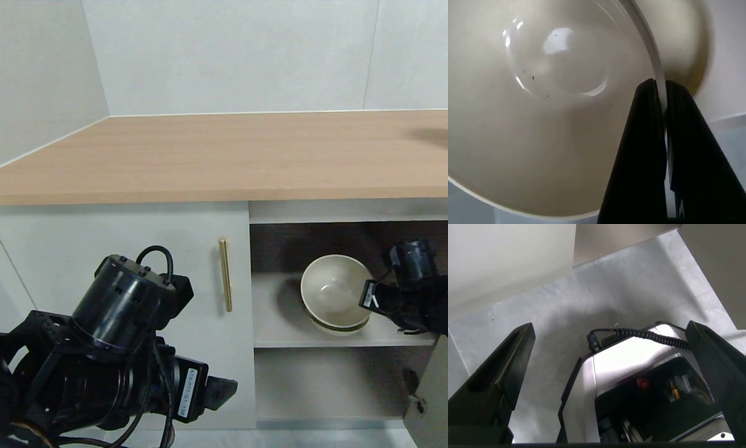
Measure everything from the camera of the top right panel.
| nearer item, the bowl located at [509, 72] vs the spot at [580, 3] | The spot at [580, 3]. |
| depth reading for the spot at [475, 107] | 206mm. |
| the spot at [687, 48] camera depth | 231mm. |
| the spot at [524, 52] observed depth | 205mm. |
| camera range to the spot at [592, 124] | 194mm. |
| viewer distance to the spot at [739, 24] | 209mm. |
